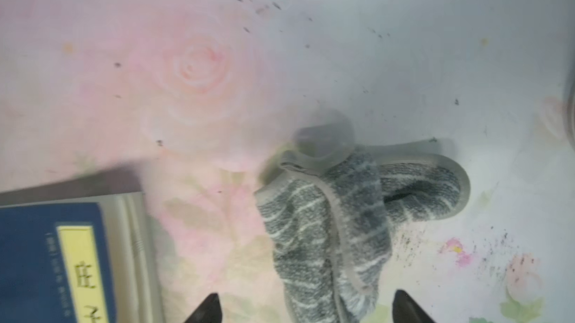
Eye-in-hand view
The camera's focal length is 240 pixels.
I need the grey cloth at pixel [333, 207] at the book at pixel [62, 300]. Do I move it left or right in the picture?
left
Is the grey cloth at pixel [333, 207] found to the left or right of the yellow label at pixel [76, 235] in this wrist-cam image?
right
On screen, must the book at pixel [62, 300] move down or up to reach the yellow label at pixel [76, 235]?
up
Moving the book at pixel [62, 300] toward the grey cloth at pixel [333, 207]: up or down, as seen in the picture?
up
